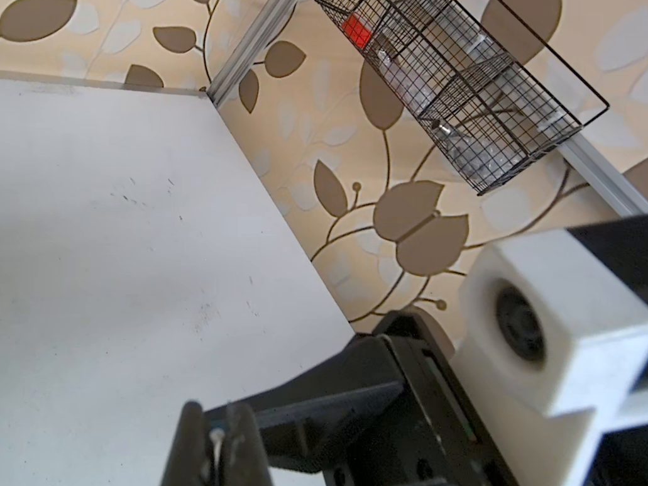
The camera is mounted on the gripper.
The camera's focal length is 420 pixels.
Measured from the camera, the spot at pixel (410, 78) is 611 mm away.
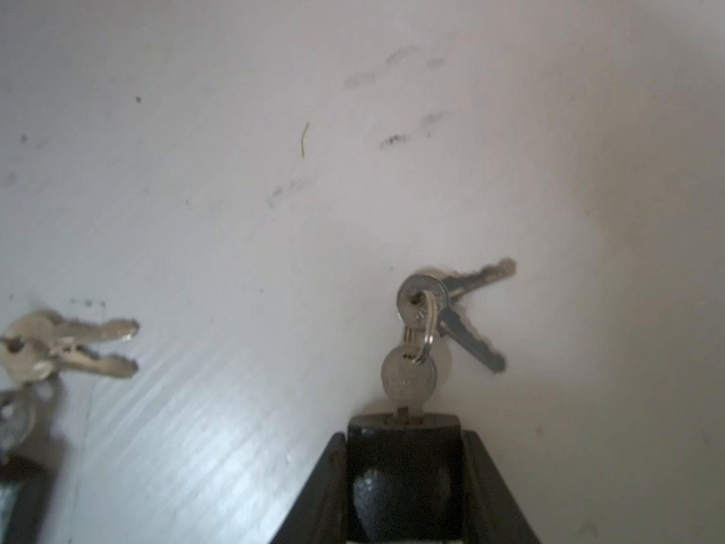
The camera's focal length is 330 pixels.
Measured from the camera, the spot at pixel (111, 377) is 116 mm away.
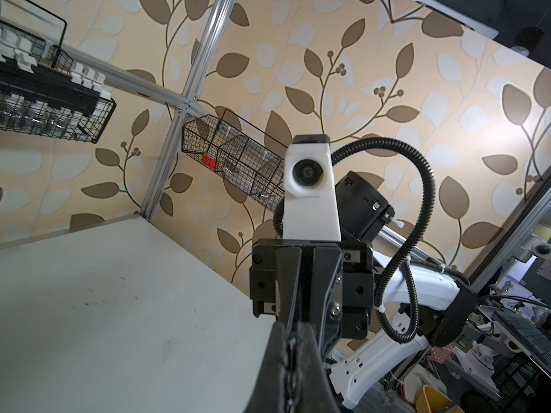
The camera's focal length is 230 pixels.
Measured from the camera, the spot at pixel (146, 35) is 605 mm away.
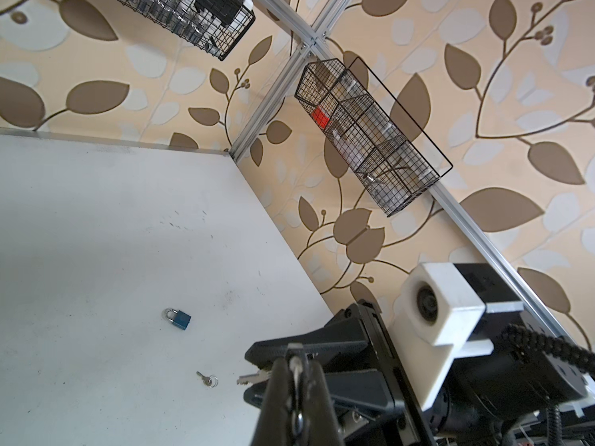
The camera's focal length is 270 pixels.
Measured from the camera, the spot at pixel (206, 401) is 422 mm away.
